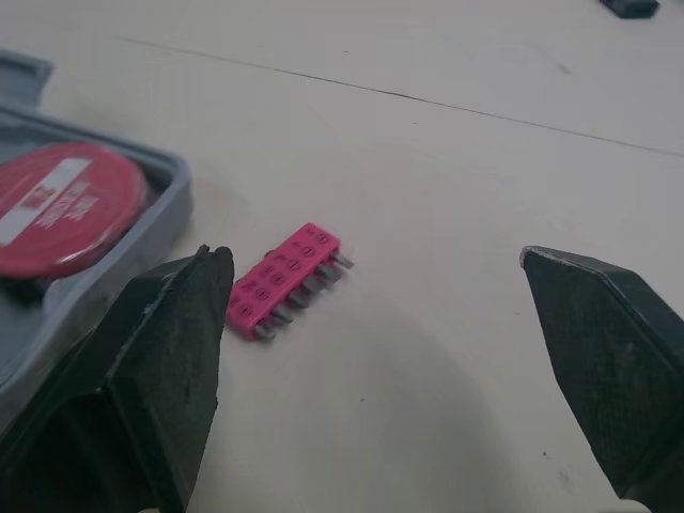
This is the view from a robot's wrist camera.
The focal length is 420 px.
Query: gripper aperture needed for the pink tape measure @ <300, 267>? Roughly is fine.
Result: It measures about 2cm.
